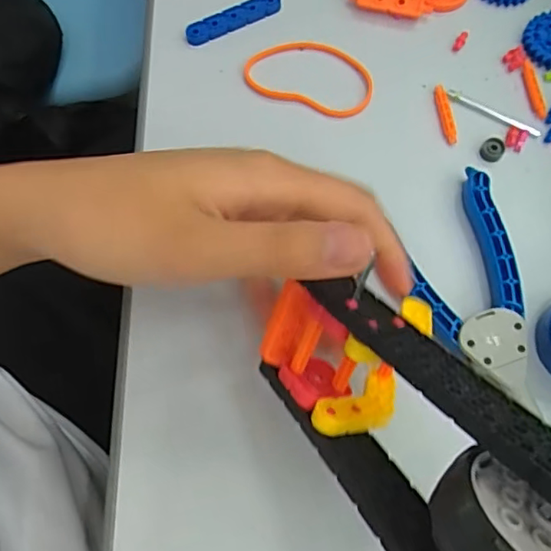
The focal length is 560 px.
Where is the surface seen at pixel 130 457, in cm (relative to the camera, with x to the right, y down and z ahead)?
(-6.7, 8.4, 26.0)

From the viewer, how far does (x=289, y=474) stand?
0.254 meters

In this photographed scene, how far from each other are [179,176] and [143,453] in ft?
0.439

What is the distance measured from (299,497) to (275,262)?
4.78 inches

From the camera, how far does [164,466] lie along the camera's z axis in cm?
25.8

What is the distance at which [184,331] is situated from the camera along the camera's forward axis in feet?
0.920

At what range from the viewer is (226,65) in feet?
1.105

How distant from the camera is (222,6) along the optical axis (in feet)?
1.146

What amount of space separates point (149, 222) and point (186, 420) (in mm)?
114

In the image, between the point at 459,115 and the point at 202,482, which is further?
the point at 459,115

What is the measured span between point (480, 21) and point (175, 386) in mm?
279

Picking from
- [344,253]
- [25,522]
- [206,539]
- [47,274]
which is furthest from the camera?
[47,274]

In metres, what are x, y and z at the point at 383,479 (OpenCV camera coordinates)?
(0.038, 0.072, 0.199)

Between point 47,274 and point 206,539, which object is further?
point 47,274

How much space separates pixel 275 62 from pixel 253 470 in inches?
9.06

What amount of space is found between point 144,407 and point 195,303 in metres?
0.056

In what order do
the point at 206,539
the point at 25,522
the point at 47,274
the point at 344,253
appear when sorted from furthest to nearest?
the point at 47,274 > the point at 25,522 > the point at 206,539 > the point at 344,253

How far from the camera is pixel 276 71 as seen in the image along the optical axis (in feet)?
1.093

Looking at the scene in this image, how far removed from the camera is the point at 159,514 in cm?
25.0

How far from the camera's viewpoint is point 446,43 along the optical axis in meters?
0.335

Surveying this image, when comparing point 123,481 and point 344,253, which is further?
point 123,481

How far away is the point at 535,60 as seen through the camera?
1.077 feet

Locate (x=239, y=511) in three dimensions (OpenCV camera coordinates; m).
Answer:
(-0.016, 0.105, 0.250)
